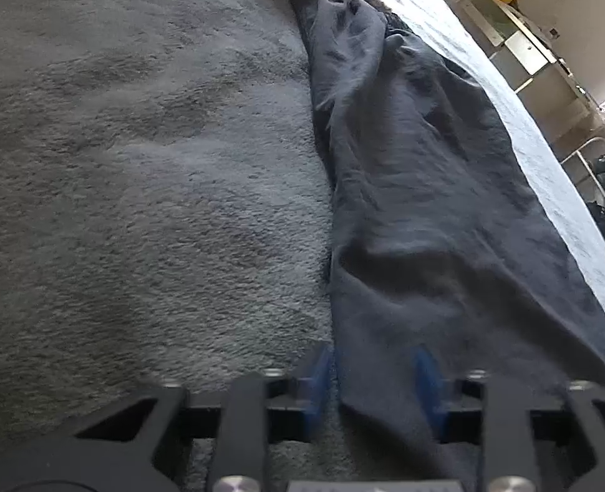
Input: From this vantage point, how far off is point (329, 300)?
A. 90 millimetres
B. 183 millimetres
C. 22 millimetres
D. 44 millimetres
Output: B
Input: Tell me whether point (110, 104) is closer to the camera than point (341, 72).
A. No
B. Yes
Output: B
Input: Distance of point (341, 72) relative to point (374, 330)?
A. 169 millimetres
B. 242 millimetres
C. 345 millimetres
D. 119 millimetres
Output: A
